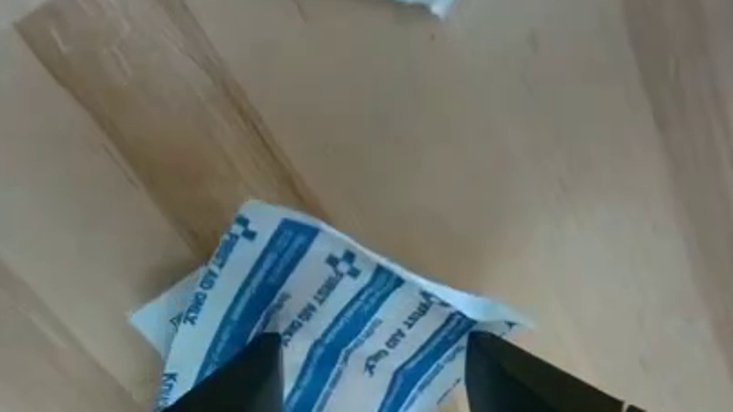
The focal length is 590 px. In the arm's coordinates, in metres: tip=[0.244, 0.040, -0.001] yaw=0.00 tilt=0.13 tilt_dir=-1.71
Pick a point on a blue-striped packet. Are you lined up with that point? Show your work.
Blue-striped packet: pixel (320, 367)
Where the gripper would land: (386, 356)
Error right in the image ≈ -0.013 m
Error up in the image ≈ -0.002 m
Image right, in the arm's axes = (cos(yaw), sin(yaw)) = (cos(0.00), sin(0.00)) = (1.000, 0.000)
Image up, in the arm's axes = (-sin(yaw), cos(yaw)) = (0.000, 1.000)
Move = error right × image right + error up × image up = -0.013 × (1.000, 0.000) + (-0.002) × (0.000, 1.000) = (-0.013, -0.002) m
Goal = tip + move = (0.244, 0.040) + (-0.013, -0.002) = (0.231, 0.038) m
Distance to move = √((-0.013)² + (-0.002)²) = 0.013 m
Lined up (within 0.02 m)? 0.013 < 0.02, so yes
